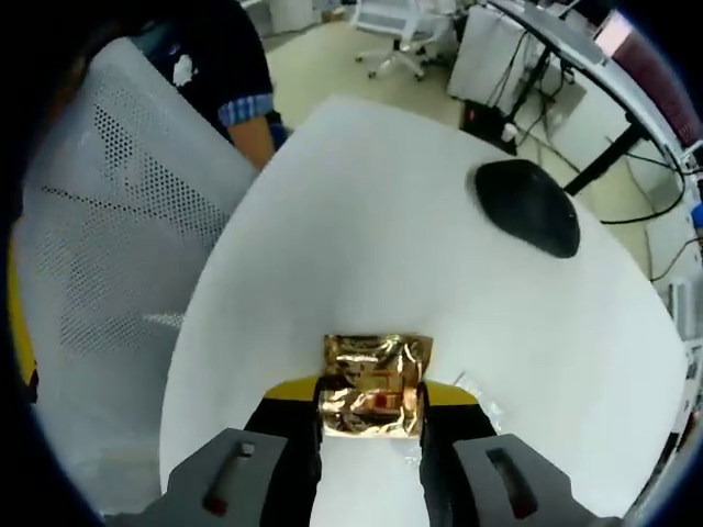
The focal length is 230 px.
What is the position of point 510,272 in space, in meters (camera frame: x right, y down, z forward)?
(0.099, -0.001, 0.139)

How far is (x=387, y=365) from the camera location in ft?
0.394

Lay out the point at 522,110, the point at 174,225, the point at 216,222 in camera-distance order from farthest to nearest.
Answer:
the point at 522,110, the point at 216,222, the point at 174,225

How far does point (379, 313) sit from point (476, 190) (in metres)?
0.113

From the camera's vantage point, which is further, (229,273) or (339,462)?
(229,273)

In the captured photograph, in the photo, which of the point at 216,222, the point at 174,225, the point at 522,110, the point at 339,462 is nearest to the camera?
the point at 339,462

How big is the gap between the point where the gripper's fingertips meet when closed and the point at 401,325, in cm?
2.8

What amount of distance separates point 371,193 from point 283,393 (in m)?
0.130

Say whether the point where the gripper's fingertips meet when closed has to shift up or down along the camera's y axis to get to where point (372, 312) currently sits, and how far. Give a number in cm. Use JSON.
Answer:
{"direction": "up", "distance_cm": 3.4}

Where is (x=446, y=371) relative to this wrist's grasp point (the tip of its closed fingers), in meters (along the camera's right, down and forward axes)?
(0.036, 0.002, -0.003)

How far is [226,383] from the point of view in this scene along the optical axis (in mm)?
121

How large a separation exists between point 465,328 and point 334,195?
0.121 metres

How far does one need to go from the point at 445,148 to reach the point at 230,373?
23.0 centimetres

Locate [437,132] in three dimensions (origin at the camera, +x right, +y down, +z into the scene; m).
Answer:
(0.061, -0.123, 0.167)

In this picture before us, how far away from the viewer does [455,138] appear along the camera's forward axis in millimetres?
166

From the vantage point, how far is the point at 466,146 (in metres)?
0.164

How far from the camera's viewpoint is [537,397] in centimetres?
11.7

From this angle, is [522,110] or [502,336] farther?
[522,110]

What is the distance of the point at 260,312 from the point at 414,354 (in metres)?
0.095

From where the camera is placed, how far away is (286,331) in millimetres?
130

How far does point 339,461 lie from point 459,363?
0.098m

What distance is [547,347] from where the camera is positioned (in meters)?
0.126

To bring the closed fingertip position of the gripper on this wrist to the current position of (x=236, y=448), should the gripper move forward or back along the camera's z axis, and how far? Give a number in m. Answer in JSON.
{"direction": "back", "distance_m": 0.081}

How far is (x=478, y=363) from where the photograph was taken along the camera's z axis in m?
0.125

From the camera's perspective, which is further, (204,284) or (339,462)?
(204,284)

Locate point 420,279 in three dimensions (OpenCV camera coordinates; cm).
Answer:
(3.2, 0.3, 13.8)

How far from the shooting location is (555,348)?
0.126m
